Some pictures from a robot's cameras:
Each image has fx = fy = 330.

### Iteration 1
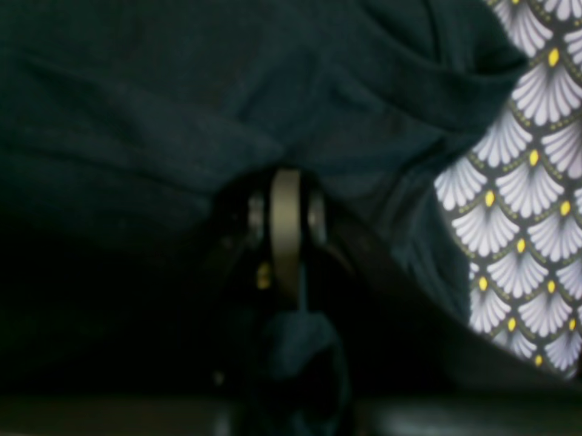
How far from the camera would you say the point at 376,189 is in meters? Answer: 0.117 m
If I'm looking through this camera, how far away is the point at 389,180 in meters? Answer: 0.118 m
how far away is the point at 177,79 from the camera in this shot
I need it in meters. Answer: 0.093 m
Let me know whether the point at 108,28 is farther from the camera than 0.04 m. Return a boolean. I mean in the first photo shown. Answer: true
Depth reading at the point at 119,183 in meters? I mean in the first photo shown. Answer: 0.093 m

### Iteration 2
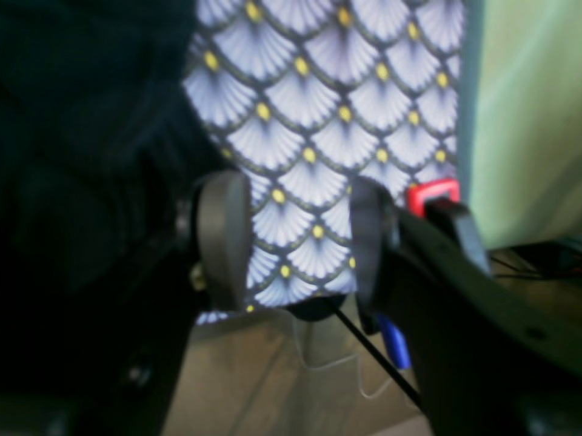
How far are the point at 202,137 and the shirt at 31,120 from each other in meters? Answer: 0.060 m

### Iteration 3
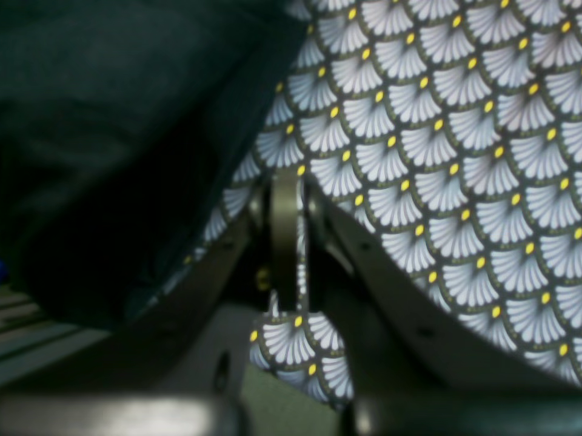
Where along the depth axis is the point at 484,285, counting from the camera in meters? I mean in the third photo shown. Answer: 0.182 m
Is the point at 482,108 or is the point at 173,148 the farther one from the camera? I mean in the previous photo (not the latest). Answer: the point at 482,108
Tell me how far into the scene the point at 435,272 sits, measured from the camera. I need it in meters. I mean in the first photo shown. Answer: 0.138 m
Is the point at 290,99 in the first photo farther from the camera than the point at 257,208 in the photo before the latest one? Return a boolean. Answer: false
